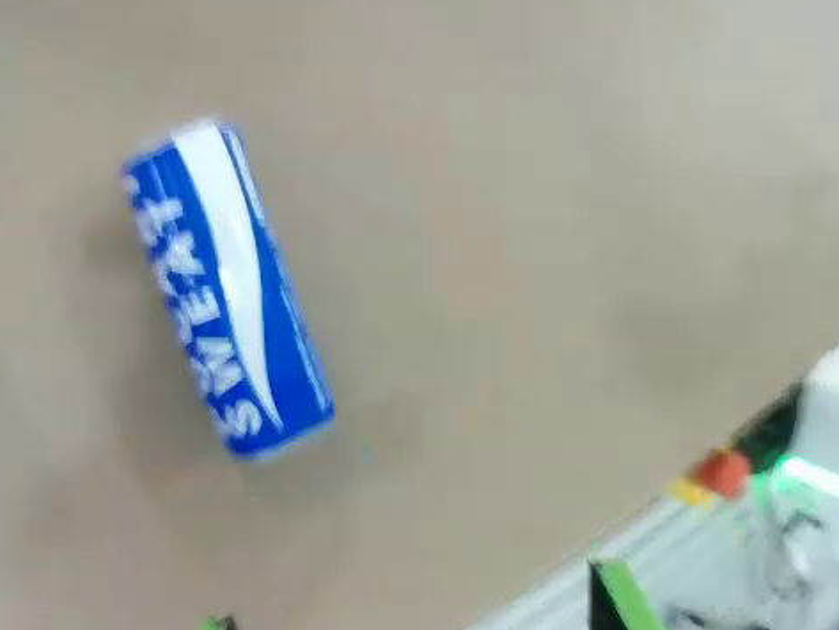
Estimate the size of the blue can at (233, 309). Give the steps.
Real size ≈ 13.1 cm
Opposite edges: (171, 135), (283, 448)
Size in pixels = sqrt((283 - 171)^2 + (448 - 135)^2) = 332 px
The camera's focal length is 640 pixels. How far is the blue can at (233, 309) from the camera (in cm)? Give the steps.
Distance from the camera = focal length * real size / size in pixels = 640 * 13.1 / 332 = 25.3 cm
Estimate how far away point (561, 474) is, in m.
0.36
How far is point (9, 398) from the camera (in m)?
0.25
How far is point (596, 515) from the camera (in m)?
0.38
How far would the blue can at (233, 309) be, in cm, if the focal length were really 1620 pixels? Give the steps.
Distance from the camera = focal length * real size / size in pixels = 1620 * 13.1 / 332 = 63.9 cm
